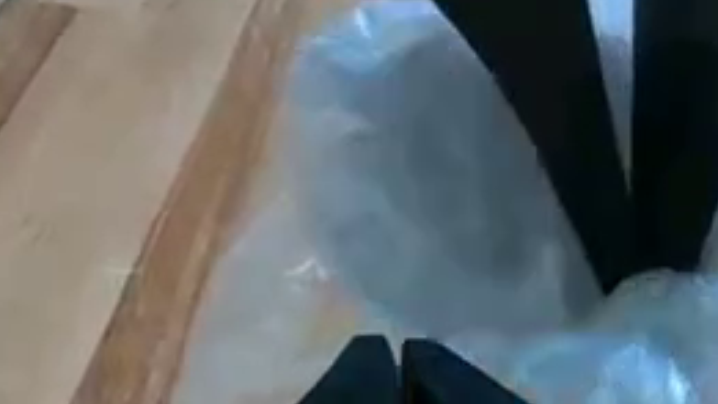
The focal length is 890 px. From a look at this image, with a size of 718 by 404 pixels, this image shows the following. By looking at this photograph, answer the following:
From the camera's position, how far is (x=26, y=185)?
29.1 centimetres

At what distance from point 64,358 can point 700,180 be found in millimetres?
181

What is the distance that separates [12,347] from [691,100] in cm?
19.7

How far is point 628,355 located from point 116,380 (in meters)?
0.158

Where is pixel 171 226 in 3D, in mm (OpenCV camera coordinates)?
(-59, 8, 279)

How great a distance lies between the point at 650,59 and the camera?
5.28 inches

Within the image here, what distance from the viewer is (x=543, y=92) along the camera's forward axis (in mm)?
134

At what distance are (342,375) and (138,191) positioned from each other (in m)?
0.211

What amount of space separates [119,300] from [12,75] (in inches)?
4.60

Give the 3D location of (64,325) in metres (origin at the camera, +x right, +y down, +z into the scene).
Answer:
(-0.086, 0.036, 0.254)

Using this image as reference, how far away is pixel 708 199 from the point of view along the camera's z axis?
139 mm

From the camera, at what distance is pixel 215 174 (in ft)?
0.965

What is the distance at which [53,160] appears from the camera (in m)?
0.298

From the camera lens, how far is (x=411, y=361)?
9.6 centimetres

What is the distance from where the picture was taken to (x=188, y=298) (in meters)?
0.261

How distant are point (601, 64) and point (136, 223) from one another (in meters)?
0.184

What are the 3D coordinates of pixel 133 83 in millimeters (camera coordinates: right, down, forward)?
(-83, -43, 323)

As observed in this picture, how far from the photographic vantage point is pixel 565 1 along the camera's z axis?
0.125 metres
